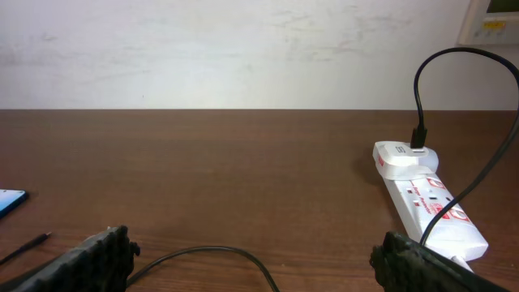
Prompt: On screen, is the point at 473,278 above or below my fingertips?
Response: In the image, the point at 473,278 is below the fingertips.

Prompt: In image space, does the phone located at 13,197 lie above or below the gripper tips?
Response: In the camera image, the phone located at 13,197 is above the gripper tips.

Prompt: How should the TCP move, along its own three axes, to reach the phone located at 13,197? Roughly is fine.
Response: It's 0.35 meters left, 0.15 meters down and 0.23 meters forward in the gripper's frame.

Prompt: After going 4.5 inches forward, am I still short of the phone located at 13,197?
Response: Yep.

